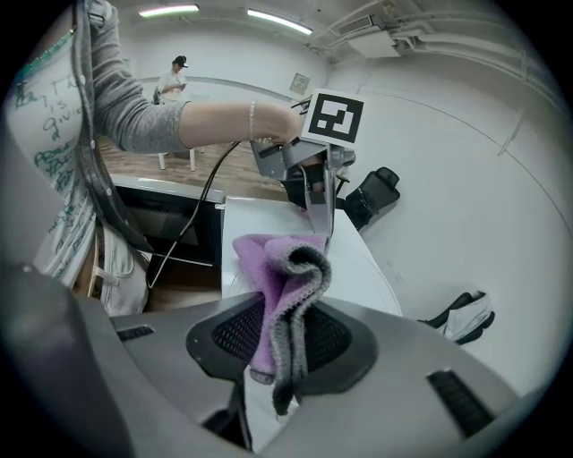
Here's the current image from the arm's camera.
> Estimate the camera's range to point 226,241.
Estimated at 0.156 metres.
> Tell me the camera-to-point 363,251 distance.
Estimated at 0.240 metres.
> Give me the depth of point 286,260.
Estimated at 0.077 metres.
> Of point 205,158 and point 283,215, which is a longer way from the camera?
Point 205,158, it's more distant.
